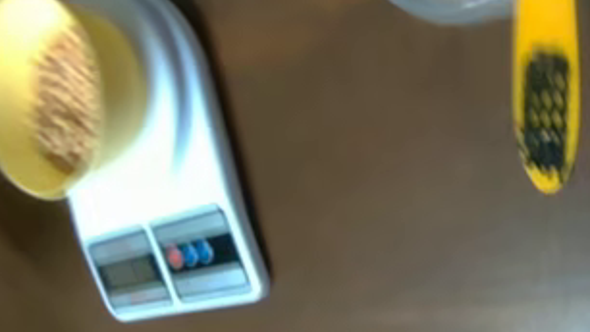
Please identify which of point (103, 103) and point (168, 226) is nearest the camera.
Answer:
point (103, 103)
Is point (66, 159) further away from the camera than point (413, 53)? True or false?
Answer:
true
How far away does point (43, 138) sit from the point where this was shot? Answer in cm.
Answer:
41.6
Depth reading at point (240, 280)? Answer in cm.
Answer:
39.0
